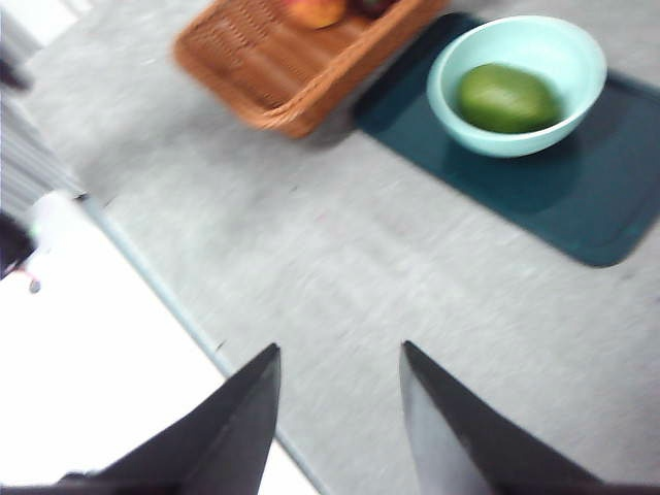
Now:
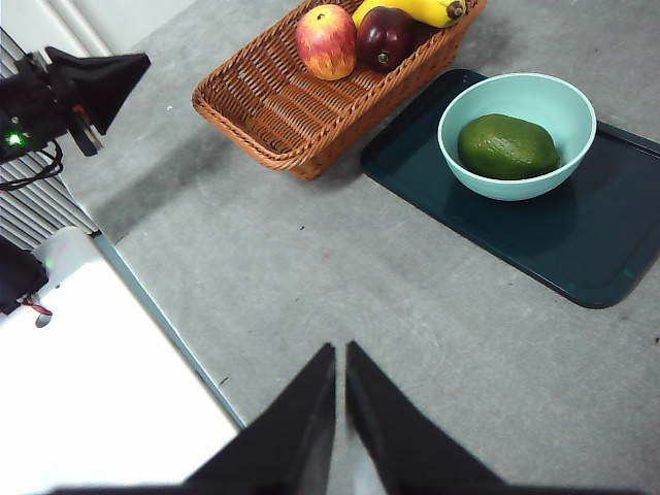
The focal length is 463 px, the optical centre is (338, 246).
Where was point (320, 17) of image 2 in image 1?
out of view
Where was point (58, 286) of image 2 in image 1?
[49, 251]
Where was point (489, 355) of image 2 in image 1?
[488, 316]
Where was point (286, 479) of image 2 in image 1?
on the gripper
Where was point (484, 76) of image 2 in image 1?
[483, 20]
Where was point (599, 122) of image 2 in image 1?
[609, 69]
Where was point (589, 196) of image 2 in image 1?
[594, 149]
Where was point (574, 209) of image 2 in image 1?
[579, 163]
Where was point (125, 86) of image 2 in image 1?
moved
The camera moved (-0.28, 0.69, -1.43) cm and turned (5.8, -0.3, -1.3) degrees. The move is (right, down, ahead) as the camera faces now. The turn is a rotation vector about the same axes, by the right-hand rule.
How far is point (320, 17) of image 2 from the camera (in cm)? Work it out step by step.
In image 1: out of view, so can't triangulate
Depth by eye ≈ 48.8 cm
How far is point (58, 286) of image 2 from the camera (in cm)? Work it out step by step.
In image 1: (49, 251)
Lens distortion: small
Corrected for the turn = (49, 251) rotated by (-5.8, 0.3, 1.3) degrees = (50, 291)
Parallax in x = 50 − 58 = -8 px, too small to triangulate
Depth by eye ≈ 49.9 cm
